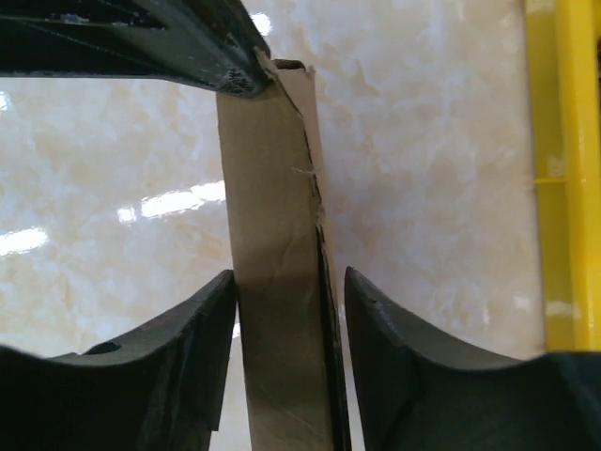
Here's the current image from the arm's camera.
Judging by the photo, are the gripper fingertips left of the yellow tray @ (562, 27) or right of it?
Left.
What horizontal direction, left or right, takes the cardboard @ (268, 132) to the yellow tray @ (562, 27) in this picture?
Right.
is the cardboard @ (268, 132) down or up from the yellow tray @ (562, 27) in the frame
Down.
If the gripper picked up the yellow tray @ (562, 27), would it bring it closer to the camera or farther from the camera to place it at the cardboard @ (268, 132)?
Closer.
